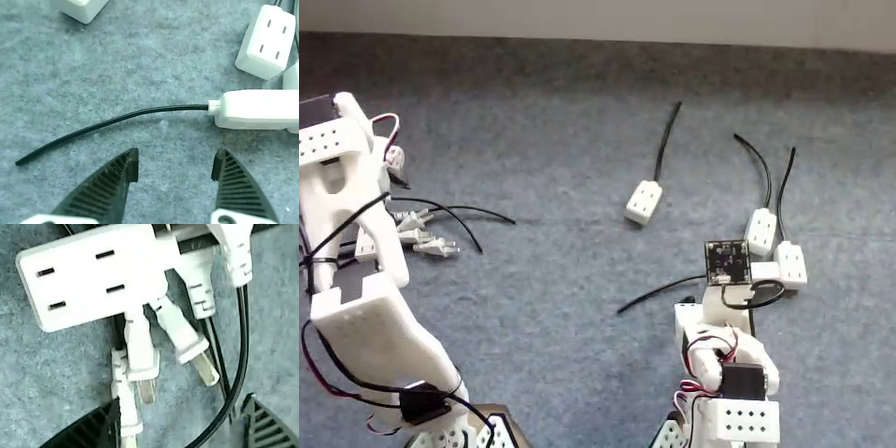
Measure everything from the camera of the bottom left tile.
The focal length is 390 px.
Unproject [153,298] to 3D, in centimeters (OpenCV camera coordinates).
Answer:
(0.1, -1.4, 14.3)

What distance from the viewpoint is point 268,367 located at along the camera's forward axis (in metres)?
0.19

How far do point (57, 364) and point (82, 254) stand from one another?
0.07 metres

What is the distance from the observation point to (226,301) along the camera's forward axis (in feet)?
0.57

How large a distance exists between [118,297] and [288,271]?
0.07m

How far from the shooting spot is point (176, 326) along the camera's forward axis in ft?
0.54

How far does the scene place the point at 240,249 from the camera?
0.460 feet

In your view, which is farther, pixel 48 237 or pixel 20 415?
pixel 20 415

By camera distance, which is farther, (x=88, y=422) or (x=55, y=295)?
(x=55, y=295)

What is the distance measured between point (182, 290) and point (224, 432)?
8.0 centimetres

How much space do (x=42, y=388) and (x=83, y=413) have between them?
0.080ft

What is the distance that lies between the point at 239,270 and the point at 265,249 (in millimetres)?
29

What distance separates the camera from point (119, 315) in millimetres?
176

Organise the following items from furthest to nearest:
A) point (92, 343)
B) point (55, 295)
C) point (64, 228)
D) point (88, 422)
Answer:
1. point (92, 343)
2. point (64, 228)
3. point (55, 295)
4. point (88, 422)

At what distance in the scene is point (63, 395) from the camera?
0.20 m

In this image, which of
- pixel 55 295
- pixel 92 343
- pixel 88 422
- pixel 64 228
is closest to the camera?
pixel 88 422

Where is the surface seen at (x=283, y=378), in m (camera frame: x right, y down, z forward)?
(0.064, 0.021, 0.188)

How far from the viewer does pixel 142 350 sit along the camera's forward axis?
0.17 metres

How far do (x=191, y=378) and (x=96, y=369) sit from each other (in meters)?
0.05

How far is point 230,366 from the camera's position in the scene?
0.19m

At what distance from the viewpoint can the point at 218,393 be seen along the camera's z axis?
19.4 centimetres

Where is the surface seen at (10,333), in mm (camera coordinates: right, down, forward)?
(-65, -1, 184)
